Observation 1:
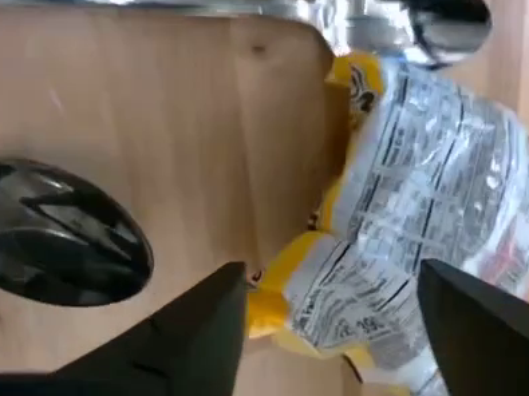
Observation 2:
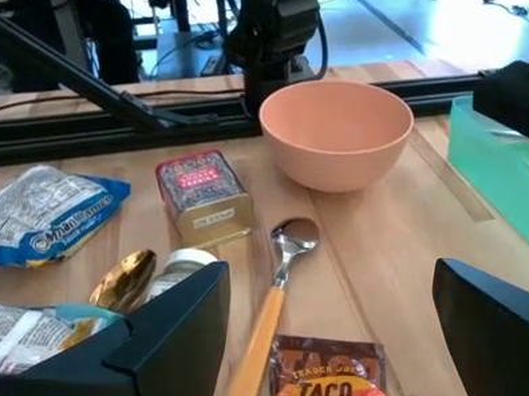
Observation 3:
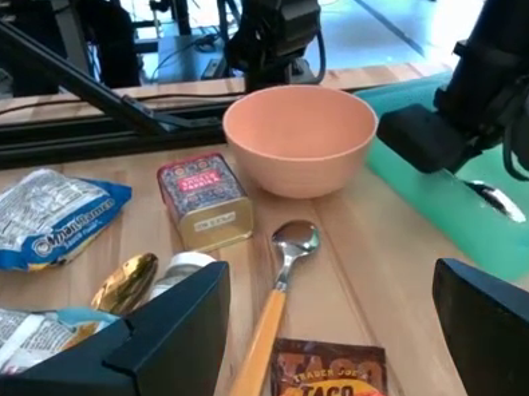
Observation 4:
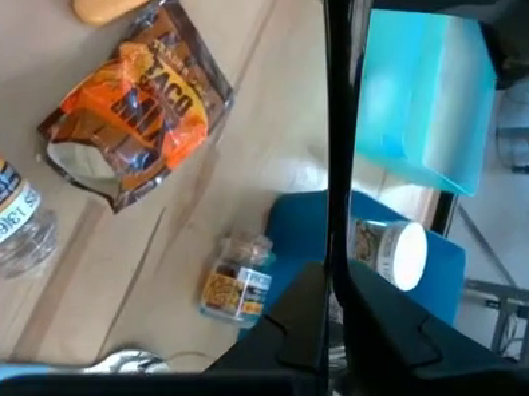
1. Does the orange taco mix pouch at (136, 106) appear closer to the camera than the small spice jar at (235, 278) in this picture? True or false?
True.
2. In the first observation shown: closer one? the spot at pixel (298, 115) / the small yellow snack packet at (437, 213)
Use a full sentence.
Looking at the spot at pixel (298, 115) and the small yellow snack packet at (437, 213), what sits nearer the lens is the small yellow snack packet at (437, 213).
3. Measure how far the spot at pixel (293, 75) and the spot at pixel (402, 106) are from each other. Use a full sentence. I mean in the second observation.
The Euclidean distance from the spot at pixel (293, 75) to the spot at pixel (402, 106) measures 14.2 centimeters.
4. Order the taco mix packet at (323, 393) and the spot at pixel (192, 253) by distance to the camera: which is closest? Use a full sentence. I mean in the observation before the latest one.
Of the taco mix packet at (323, 393) and the spot at pixel (192, 253), the shallower in depth is the taco mix packet at (323, 393).
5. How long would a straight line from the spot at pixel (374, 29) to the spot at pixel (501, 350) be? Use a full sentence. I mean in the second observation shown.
Measured point to point, the spot at pixel (374, 29) and the spot at pixel (501, 350) are 358.0 centimeters apart.
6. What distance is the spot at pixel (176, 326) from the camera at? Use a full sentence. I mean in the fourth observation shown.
The distance from the camera to the spot at pixel (176, 326) comes out to 28.6 centimeters.
